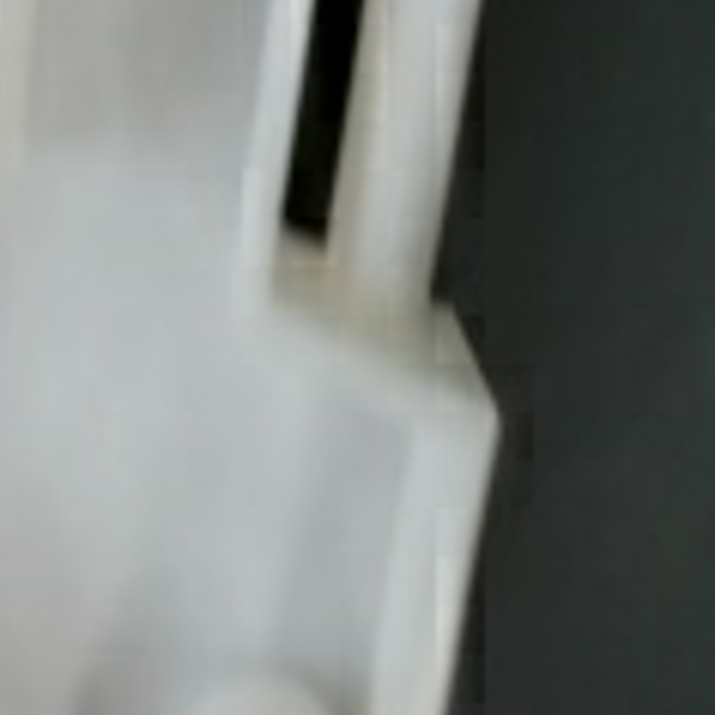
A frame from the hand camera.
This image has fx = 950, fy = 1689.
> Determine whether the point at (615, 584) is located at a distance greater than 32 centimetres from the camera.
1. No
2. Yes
1.
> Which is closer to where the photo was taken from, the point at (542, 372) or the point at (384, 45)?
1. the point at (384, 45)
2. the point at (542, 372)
1.
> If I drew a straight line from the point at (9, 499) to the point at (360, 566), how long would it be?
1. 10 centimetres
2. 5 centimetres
2.
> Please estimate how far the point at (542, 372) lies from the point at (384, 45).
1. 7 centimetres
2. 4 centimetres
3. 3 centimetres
2.
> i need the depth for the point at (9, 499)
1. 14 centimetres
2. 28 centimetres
1.
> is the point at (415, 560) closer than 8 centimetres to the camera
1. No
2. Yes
1.
